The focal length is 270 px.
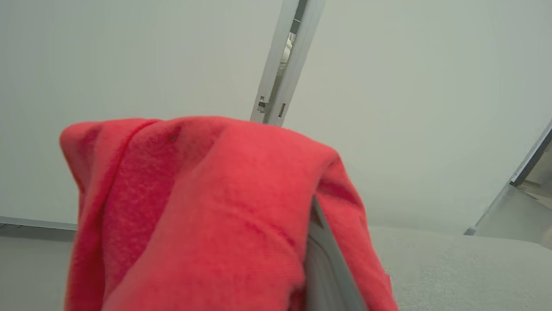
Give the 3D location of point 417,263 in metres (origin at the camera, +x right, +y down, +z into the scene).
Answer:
(0.245, 0.185, 0.437)

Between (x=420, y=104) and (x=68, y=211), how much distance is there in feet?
3.15

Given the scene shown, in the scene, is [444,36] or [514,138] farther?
[514,138]

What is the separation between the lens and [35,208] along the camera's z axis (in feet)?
2.06

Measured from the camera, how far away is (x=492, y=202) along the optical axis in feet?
3.19

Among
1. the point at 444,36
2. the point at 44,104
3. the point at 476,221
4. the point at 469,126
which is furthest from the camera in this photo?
the point at 476,221

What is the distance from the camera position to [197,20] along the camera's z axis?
0.56 metres

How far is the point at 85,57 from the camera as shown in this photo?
54.3cm

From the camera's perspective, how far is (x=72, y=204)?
644 millimetres

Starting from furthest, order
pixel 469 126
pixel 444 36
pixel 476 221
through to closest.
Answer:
pixel 476 221, pixel 469 126, pixel 444 36

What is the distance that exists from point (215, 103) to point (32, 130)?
0.39m

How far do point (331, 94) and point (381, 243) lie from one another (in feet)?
1.23

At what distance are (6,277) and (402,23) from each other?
1.08 metres

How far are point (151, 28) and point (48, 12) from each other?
0.18 metres

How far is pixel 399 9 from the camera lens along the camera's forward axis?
0.62 m

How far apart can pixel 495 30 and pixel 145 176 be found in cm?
91.4

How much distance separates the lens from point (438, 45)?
67.7 cm

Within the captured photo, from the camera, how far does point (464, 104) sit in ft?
2.51

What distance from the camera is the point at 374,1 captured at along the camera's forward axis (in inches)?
23.94

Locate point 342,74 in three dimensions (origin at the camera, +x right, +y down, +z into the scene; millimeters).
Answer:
(160, -193, 662)

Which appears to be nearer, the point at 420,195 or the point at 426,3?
the point at 426,3

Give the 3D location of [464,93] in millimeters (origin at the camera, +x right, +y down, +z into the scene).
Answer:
(528, -175, 749)
